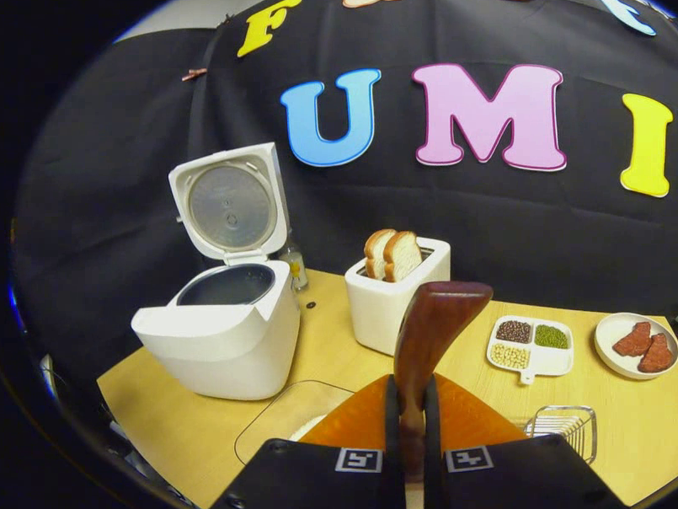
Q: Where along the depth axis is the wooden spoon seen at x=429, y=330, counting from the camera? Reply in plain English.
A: The wooden spoon seen at x=429, y=330 has a depth from the camera of 0.094m.
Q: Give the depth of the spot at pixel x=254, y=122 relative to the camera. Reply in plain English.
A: The depth of the spot at pixel x=254, y=122 is 0.803m.
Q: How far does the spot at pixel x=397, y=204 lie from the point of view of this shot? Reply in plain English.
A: The camera sees the spot at pixel x=397, y=204 at a depth of 0.692m.
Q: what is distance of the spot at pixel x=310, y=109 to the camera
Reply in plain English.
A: The photo places the spot at pixel x=310, y=109 at a depth of 0.716m.
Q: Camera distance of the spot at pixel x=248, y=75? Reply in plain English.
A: The distance from the camera to the spot at pixel x=248, y=75 comes out to 0.741m.
